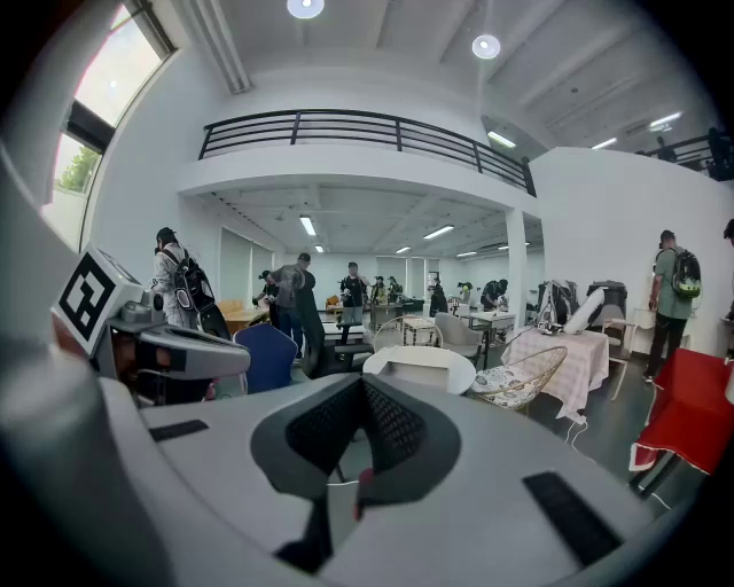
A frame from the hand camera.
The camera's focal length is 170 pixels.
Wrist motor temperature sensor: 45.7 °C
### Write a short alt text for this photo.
A fisheye view of a bright, white-walled room with a balcony, where several people stand among assorted tables and chairs.

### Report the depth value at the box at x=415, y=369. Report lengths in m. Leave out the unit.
0.62

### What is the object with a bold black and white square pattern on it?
It is a white block with a black and white marker printed on it.

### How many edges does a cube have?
Twelve edges

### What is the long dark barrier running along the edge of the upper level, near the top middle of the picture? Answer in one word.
Railing

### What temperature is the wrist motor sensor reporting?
The wrist motor sensor reports 45.7 °C.

